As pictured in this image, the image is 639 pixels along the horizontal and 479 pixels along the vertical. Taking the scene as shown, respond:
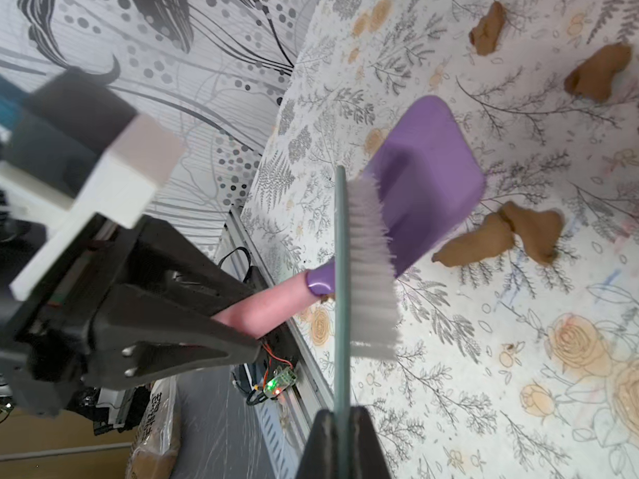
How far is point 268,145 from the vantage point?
641 millimetres

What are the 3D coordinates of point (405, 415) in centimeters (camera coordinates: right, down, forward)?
(7.0, 12.9, 27.8)

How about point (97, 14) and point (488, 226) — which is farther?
point (97, 14)

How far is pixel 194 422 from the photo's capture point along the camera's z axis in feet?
2.193

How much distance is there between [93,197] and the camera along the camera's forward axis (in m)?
0.134

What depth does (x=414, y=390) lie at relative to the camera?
10.85 inches

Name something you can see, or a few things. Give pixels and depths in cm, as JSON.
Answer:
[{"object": "trowel", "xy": [434, 168], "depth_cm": 13.5}]

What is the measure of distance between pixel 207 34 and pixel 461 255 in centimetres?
56.9

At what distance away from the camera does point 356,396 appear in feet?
1.080

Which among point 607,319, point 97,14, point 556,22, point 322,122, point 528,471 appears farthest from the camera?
point 97,14

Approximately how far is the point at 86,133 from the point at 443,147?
127mm

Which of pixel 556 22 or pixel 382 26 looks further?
pixel 382 26

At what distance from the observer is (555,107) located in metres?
0.219

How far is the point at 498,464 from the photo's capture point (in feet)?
0.700

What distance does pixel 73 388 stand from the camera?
0.181m

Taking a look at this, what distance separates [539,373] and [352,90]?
13.90 inches

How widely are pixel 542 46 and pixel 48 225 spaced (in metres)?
0.311

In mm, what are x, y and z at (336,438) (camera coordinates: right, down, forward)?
(4, 44, 84)
